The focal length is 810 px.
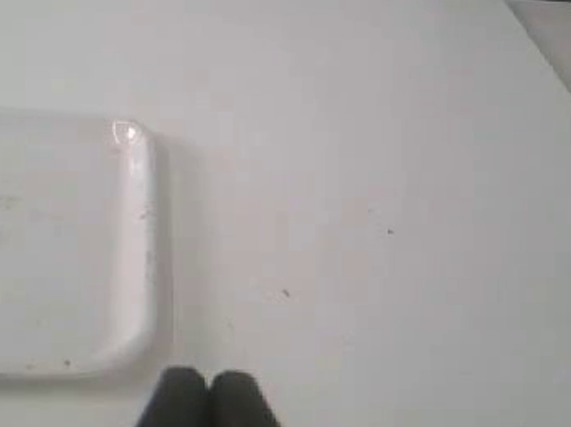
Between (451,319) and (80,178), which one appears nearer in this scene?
(451,319)

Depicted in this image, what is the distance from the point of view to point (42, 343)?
32.5cm

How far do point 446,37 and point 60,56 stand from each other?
29.5cm

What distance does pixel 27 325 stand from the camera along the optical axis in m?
0.331

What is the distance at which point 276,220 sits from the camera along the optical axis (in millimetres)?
419

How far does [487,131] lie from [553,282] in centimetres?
14.4

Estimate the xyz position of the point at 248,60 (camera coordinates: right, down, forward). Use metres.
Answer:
(-0.026, -0.106, 0.564)

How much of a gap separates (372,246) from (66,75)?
23.2cm

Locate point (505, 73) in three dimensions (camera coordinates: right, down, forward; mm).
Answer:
(156, -100, 604)

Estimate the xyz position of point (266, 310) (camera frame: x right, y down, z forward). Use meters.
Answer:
(-0.009, 0.043, 0.363)

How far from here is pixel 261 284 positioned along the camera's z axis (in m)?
0.376

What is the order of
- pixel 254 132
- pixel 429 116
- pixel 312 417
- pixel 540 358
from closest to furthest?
pixel 312 417, pixel 540 358, pixel 254 132, pixel 429 116

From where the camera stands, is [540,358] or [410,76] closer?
[540,358]

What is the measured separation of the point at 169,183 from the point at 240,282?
84mm

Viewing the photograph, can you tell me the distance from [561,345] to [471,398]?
2.38 inches

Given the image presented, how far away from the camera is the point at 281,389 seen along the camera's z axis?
32.8cm

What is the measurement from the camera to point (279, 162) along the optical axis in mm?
464

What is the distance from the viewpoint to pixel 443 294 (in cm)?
39.1

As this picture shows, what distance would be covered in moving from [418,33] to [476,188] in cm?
20.9

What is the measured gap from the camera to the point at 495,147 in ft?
1.681

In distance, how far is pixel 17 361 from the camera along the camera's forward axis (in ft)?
1.036

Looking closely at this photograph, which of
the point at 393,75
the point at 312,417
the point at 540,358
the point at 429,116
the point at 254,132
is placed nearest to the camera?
the point at 312,417
